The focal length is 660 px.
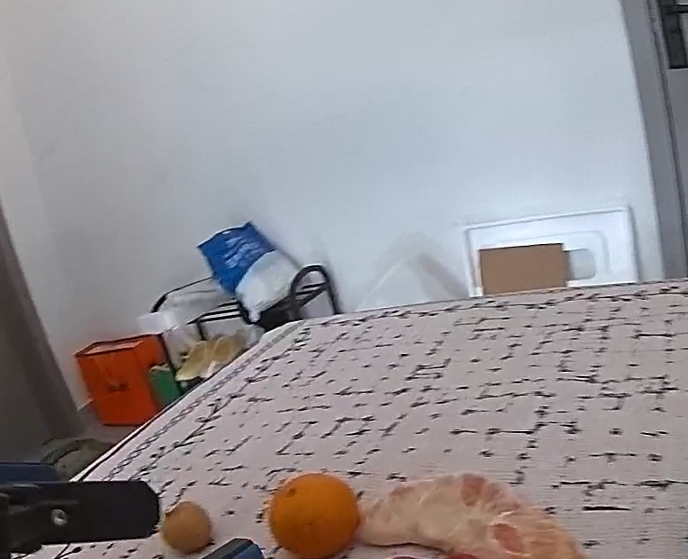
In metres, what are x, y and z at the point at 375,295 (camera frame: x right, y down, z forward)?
(0.087, 0.043, 1.859)

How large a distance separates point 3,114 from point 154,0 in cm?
94.3

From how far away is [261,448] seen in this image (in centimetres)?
41.3

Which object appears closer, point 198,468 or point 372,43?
point 198,468

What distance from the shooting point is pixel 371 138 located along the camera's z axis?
1.903 metres

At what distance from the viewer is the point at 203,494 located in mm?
371

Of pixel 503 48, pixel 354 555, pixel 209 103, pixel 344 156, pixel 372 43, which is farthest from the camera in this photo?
pixel 209 103

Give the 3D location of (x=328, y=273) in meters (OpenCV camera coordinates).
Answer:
(-0.051, -0.019, 2.109)

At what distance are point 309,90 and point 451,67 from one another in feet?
1.452

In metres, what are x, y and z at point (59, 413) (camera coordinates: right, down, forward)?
(-1.278, 0.533, 2.710)

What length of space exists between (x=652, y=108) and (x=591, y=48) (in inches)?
8.63

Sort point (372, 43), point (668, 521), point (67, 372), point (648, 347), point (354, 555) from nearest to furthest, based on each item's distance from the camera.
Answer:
point (668, 521), point (354, 555), point (648, 347), point (372, 43), point (67, 372)

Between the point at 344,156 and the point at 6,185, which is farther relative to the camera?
the point at 6,185

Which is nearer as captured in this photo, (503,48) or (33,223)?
(503,48)

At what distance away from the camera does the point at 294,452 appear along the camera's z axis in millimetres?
393

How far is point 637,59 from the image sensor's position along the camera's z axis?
4.875 feet

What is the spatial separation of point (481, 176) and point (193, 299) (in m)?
1.032

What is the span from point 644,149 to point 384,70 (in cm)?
74.3

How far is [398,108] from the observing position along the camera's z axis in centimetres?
183.9

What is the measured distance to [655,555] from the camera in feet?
0.721

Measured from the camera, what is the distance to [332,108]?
1930 millimetres

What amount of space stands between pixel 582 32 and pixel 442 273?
31.47 inches

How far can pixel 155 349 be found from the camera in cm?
235.7
